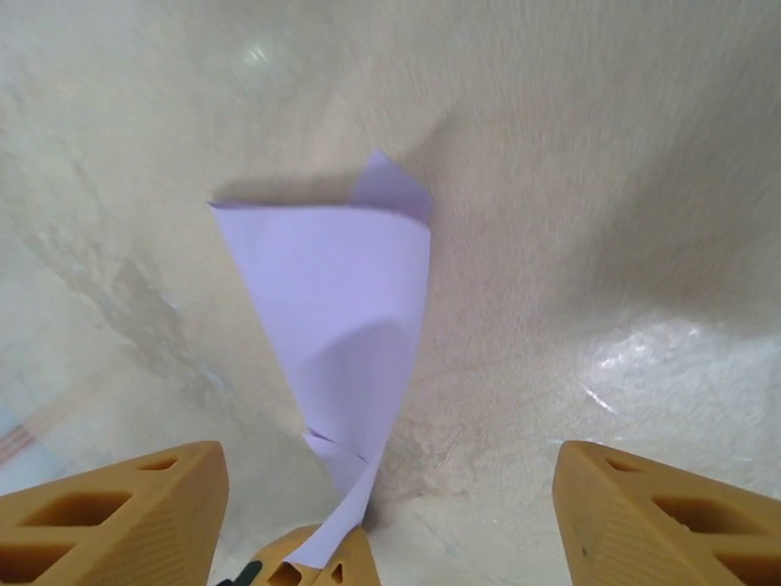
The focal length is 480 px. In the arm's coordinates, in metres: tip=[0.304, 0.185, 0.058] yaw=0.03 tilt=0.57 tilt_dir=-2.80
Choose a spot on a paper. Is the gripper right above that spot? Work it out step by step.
Paper: at (348, 305)
Where the gripper would land: (485, 328)
Offset right in the image: about -0.043 m
Offset up in the image: about -0.010 m, after correcting for the viewing angle (in raw pixels, the point is above the landing spot)
Image right, in the arm's axes = (cos(yaw), sin(yaw)) = (cos(0.03), sin(0.03)) = (1.000, 0.030)
Image up, in the arm's axes = (-sin(yaw), cos(yaw)) = (-0.030, 1.000)
Move = offset right * image right + offset up * image up = -0.043 * (1.000, 0.030) + (-0.010) * (-0.030, 1.000) = (-0.043, -0.011) m
New position = tip + move = (0.304, 0.185) + (-0.043, -0.011) = (0.261, 0.174) m
Distance to move = sqrt((-0.043)^2 + (-0.011)^2) = 0.044 m
Lined up (within 0.02 m)? 0.044 >= 0.02, so no
